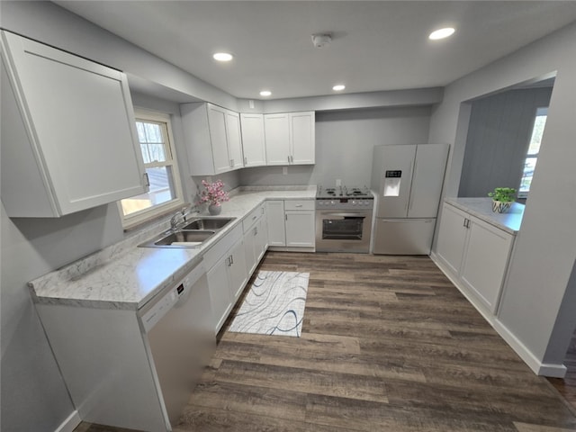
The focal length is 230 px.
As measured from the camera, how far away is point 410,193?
324 cm

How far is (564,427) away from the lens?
4.54 feet

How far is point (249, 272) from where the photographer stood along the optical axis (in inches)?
113

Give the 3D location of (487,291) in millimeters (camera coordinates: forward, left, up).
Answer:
(2227, -1917, -723)

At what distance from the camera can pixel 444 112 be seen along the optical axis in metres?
3.16

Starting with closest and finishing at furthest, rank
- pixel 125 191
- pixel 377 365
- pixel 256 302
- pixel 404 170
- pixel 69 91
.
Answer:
pixel 69 91
pixel 125 191
pixel 377 365
pixel 256 302
pixel 404 170

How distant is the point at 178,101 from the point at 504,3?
8.67 ft

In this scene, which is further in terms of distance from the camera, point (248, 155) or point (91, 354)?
point (248, 155)

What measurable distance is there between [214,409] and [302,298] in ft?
4.29

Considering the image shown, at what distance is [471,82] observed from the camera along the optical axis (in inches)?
99.4

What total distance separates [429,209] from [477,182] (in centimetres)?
88

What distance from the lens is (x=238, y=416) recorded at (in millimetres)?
1505

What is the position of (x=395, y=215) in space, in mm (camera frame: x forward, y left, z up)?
(3375, -1568, 7)

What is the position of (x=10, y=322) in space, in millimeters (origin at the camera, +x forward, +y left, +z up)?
(1182, 1417, -544)

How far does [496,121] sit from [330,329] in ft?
11.7

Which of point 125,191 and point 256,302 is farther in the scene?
point 256,302

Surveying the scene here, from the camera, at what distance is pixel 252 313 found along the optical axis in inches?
95.5

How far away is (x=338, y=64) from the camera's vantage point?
7.06 feet

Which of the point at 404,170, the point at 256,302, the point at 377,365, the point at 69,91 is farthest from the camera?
the point at 404,170

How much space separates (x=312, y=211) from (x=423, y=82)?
7.12 feet

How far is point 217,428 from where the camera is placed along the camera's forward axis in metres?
1.45

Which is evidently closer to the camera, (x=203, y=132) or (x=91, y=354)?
(x=91, y=354)

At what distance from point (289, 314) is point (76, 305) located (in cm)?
171
